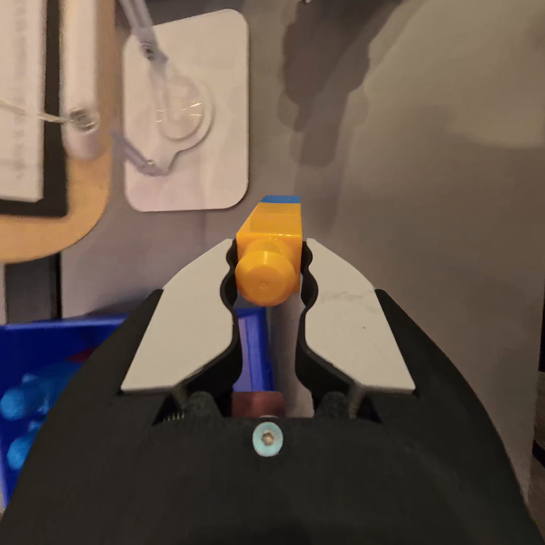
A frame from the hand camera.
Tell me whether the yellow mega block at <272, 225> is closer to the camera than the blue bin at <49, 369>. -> yes
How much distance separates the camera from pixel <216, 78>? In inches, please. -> The depth is 11.3 inches.
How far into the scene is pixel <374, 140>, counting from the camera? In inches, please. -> About 10.2 inches.
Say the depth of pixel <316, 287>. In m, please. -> It's 0.094 meters away.
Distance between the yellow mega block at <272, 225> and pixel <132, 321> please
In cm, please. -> It comes to 7.7 centimeters.
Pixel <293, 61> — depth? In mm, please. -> Close to 270 millimeters.
